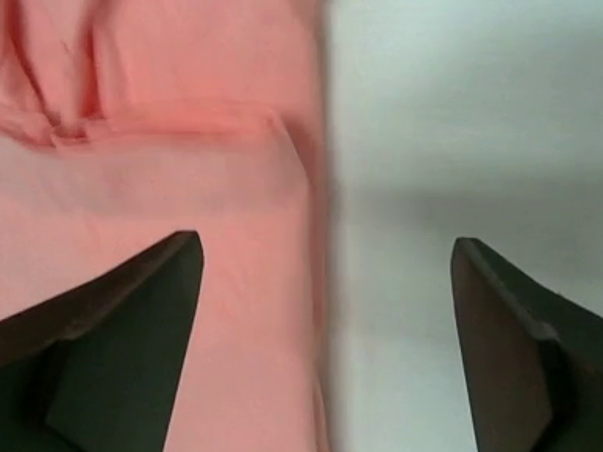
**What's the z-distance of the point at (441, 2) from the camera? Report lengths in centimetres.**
20.0 centimetres

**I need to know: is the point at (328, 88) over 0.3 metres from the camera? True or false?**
false

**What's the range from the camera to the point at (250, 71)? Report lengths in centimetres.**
23.9 centimetres

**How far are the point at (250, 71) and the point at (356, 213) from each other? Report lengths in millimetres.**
70 millimetres

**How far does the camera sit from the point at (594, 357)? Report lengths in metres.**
0.074 metres

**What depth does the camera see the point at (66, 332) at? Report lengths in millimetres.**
89 millimetres

